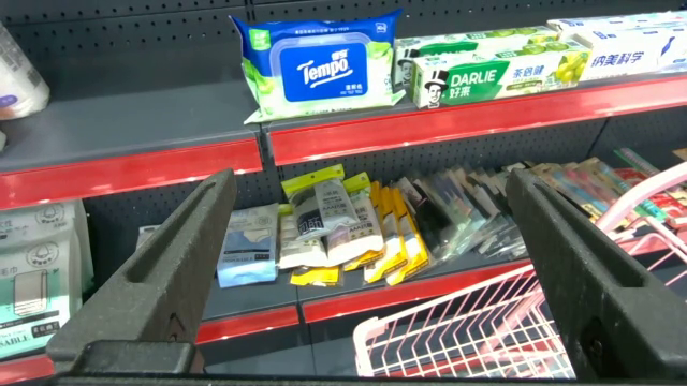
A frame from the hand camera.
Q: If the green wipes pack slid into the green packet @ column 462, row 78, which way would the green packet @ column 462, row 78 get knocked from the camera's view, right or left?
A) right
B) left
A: A
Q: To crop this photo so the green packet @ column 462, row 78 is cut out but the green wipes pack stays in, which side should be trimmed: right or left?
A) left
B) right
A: B
